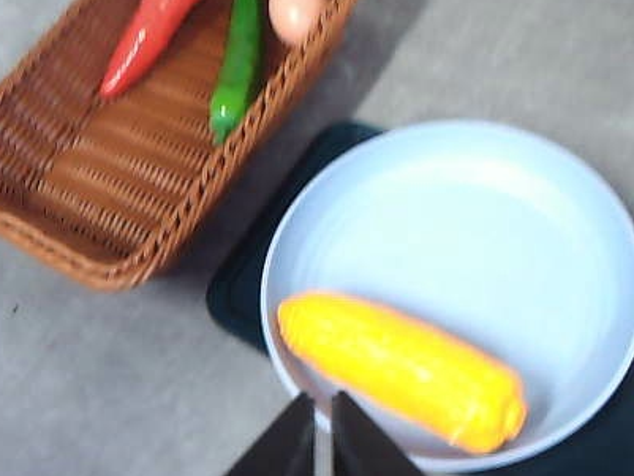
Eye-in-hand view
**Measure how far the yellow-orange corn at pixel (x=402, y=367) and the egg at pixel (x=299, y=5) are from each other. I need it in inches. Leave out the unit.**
10.4

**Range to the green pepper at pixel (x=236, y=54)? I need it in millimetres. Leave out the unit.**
484

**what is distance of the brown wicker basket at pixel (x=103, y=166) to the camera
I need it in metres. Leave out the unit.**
0.500

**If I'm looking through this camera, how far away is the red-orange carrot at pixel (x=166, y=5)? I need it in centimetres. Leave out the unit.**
51.4

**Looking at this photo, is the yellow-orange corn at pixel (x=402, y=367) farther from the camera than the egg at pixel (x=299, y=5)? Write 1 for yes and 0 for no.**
0

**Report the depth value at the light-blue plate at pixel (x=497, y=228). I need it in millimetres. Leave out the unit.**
412

